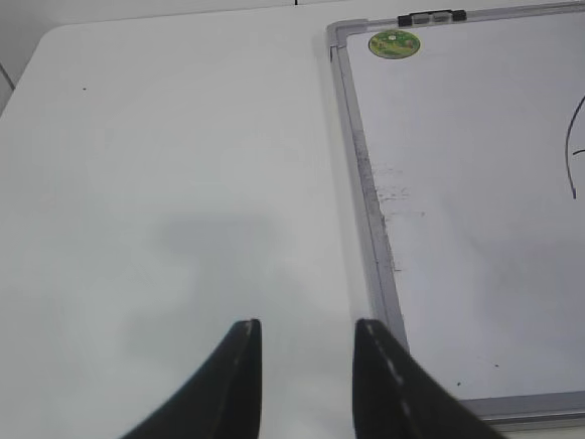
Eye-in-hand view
- To centre the board near [486, 131] in the photo, should the board near [486, 131] be slid right or left, as seen from the camera?
= left
- To turn away from the board near [486, 131], should the wrist camera pan right or left?
= left
